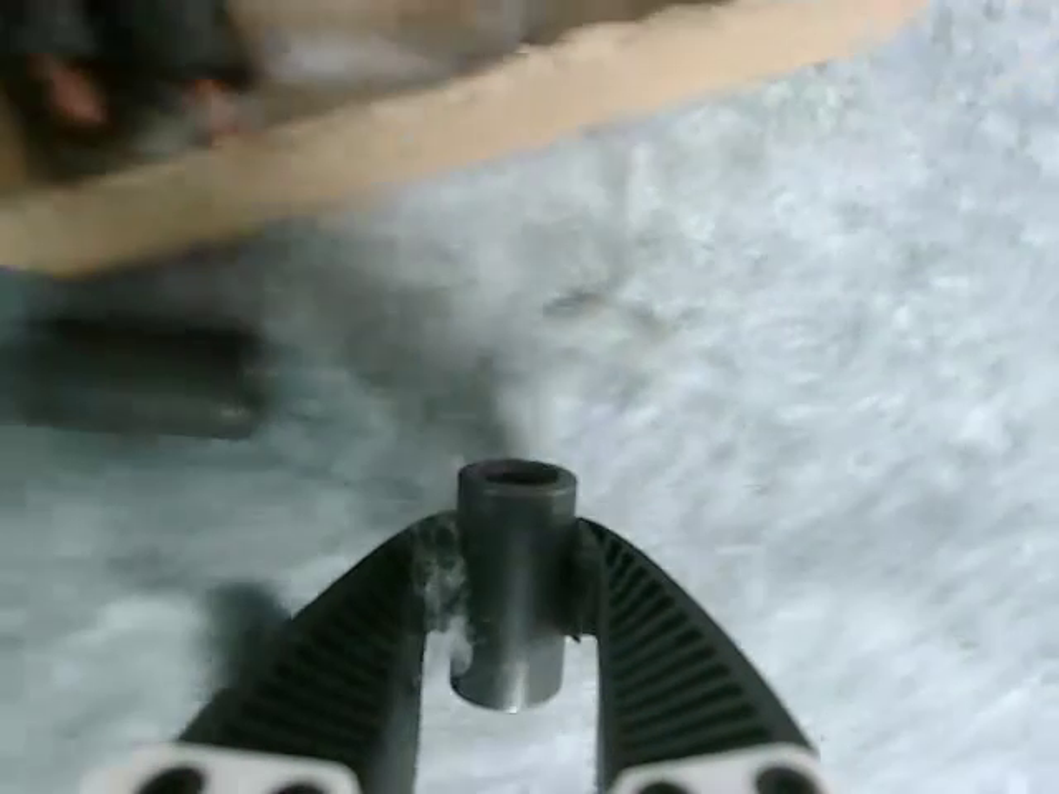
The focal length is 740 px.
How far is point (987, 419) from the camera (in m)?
0.16
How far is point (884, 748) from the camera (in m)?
0.16
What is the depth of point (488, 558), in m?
0.11
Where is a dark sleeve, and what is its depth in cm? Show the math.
Position in the image: (515, 621)
Edge pixels: (512, 712), (521, 461)
Size in pixels = sqrt((521 - 512)^2 + (712 - 461)^2) = 251 px
Physical size ≈ 3.9 cm
Distance from the camera = focal length * physical size / size in pixels = 740 * 3.9 / 251 = 11.5 cm
